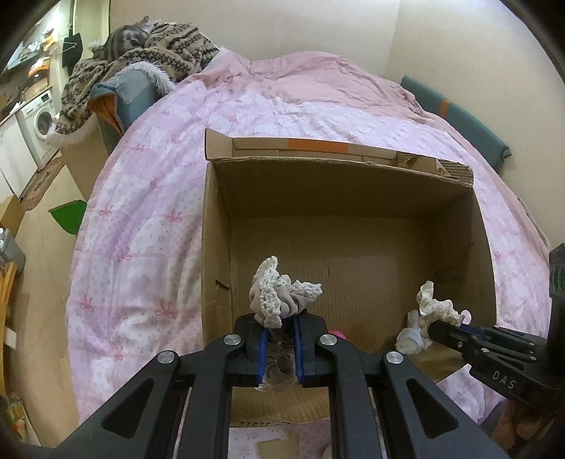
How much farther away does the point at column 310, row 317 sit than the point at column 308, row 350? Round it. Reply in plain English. The range offset of the point at column 310, row 317 beyond the point at column 308, row 350 is 2 centimetres.
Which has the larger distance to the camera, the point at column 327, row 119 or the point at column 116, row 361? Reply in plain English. Between the point at column 327, row 119 and the point at column 116, row 361, the one lying at greater depth is the point at column 327, row 119.
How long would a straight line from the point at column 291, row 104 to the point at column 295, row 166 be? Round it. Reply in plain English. The point at column 291, row 104 and the point at column 295, row 166 sit about 73 centimetres from each other.
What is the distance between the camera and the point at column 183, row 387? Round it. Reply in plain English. As far as I can tell, the point at column 183, row 387 is 6 centimetres from the camera.
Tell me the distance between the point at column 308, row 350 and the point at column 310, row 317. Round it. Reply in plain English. Between the point at column 308, row 350 and the point at column 310, row 317, the distance is 2 centimetres.
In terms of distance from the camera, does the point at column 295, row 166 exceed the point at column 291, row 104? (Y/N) N
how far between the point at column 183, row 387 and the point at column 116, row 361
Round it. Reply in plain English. Between the point at column 183, row 387 and the point at column 116, row 361, the distance is 21 centimetres.
